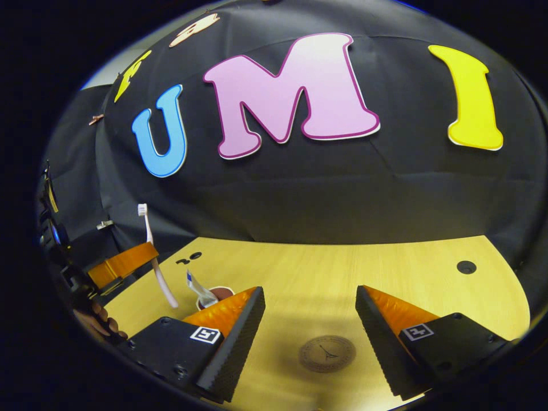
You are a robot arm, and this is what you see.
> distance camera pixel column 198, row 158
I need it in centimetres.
47.9cm
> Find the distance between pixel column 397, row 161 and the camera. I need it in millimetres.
300mm
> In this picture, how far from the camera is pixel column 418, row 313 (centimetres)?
6.6cm
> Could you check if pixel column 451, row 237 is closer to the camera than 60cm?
Yes
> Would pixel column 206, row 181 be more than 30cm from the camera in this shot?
Yes
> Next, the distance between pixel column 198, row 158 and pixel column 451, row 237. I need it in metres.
0.755m
